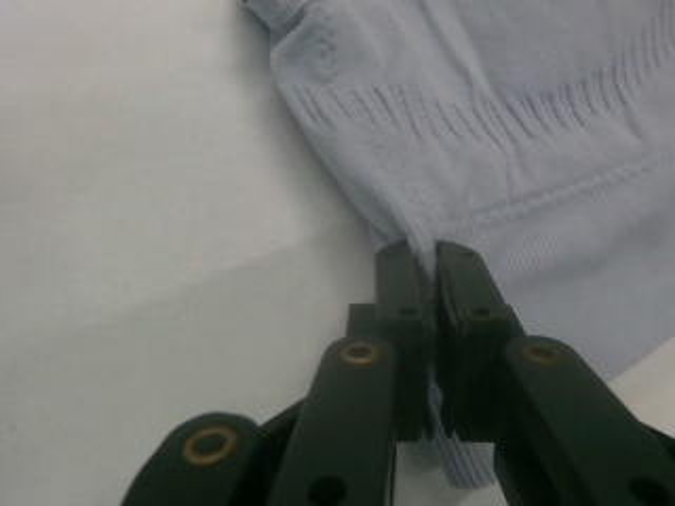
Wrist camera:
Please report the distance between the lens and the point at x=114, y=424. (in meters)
The point at x=114, y=424 sits about 0.100 m away.
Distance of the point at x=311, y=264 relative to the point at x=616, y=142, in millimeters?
About 122 mm, straight-line.
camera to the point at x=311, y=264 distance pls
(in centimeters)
It's 12.2 cm away.
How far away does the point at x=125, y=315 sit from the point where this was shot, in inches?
The point at x=125, y=315 sits about 4.3 in away.
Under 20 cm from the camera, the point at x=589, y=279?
yes
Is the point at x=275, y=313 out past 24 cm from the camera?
no
